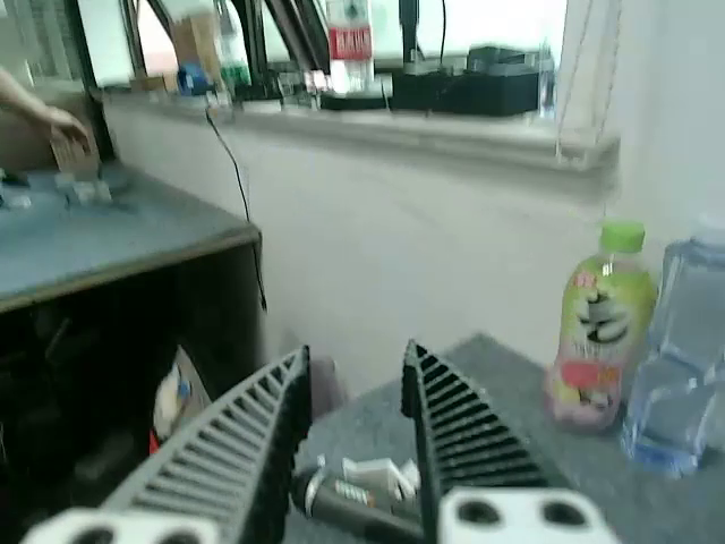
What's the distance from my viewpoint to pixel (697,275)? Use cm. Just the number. 35.4
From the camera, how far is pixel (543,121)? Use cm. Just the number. 51.2
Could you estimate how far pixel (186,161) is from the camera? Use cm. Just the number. 136.3
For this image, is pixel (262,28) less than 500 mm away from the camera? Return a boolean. false
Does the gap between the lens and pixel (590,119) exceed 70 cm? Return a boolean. false
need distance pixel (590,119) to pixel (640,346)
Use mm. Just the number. 193
